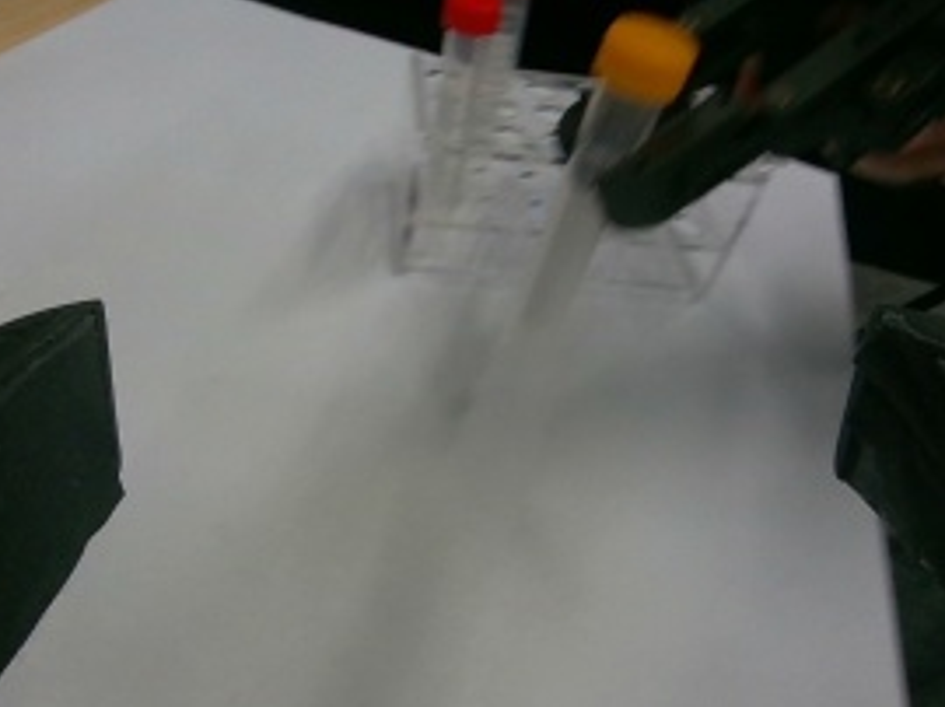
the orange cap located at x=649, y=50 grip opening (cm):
2.0
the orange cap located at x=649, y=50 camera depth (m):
0.173
